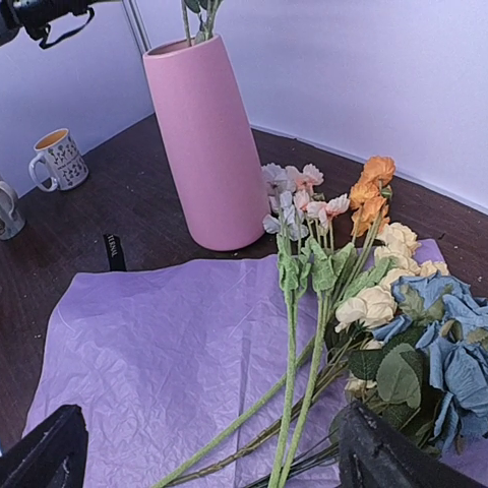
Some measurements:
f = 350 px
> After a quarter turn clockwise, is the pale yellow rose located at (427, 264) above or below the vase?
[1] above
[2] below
[2] below
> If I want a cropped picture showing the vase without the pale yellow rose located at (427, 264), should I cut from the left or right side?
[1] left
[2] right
[2] right
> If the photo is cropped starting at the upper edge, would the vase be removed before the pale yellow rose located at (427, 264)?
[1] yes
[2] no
[1] yes
